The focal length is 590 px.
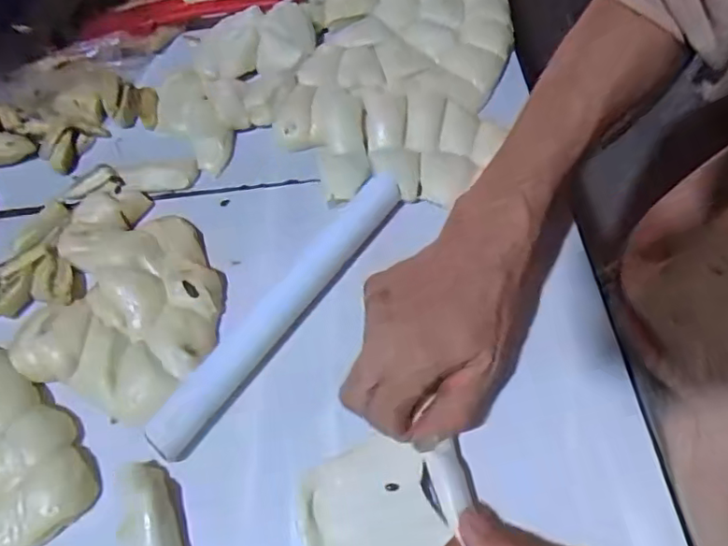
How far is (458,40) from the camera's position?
512mm

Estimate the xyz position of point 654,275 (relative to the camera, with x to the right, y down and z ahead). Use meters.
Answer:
(0.173, 0.001, 0.351)

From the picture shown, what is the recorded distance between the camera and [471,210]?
0.343 meters

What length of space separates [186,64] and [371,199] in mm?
230

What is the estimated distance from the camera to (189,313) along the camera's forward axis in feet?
1.241

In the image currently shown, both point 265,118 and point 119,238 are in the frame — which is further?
point 265,118

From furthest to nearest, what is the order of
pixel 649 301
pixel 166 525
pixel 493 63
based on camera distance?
pixel 493 63
pixel 649 301
pixel 166 525

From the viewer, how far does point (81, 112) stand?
47.8 cm

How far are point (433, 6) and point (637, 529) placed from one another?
43.9 cm

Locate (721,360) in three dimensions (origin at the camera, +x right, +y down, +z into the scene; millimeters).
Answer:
(176, 43, 290)

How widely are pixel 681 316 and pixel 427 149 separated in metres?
0.210

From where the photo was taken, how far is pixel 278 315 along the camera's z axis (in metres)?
0.388

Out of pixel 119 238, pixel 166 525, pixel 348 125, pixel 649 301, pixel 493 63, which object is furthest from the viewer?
pixel 493 63

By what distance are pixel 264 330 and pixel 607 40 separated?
27.0 cm

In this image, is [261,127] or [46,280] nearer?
[46,280]

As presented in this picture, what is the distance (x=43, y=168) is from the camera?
1.502 ft

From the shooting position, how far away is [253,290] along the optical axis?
40.5 centimetres

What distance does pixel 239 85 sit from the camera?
1.561 feet

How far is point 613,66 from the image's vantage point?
0.336 meters

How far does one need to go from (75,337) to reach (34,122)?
21.0 centimetres

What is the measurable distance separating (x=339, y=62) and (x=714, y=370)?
1.166ft

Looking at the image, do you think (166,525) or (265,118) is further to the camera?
(265,118)

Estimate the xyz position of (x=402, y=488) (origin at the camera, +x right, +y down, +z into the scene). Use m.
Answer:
(0.022, 0.122, 0.333)
